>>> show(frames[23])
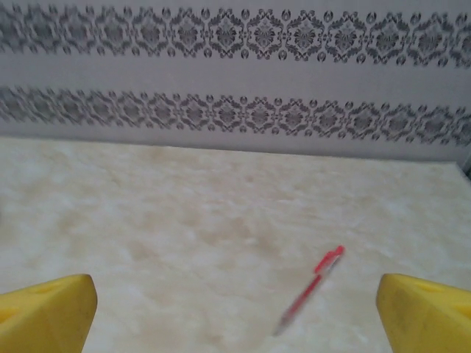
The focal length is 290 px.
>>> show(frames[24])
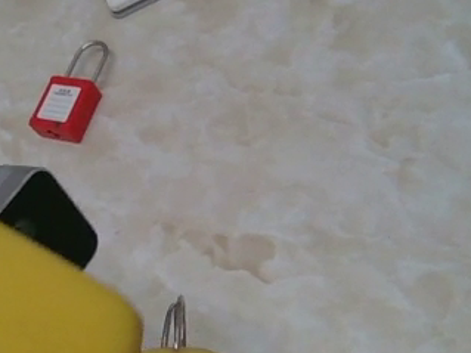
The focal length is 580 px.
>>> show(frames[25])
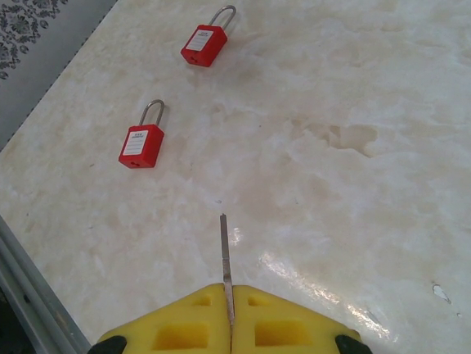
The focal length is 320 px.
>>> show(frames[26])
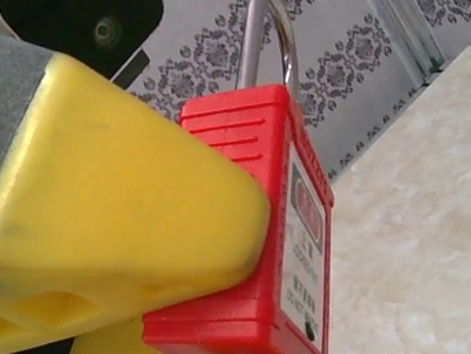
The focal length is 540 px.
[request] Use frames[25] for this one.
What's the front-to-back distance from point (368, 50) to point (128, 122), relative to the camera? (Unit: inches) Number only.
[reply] 4.2
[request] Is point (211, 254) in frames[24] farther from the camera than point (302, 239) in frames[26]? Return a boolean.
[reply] True
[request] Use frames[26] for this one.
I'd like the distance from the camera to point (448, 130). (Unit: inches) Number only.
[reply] 24.1
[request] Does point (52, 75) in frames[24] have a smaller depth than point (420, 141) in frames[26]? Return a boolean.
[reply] True
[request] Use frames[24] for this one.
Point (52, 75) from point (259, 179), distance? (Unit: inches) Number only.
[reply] 8.1
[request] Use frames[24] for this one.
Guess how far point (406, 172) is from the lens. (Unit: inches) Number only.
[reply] 14.0
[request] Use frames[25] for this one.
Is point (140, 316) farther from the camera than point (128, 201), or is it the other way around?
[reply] point (128, 201)
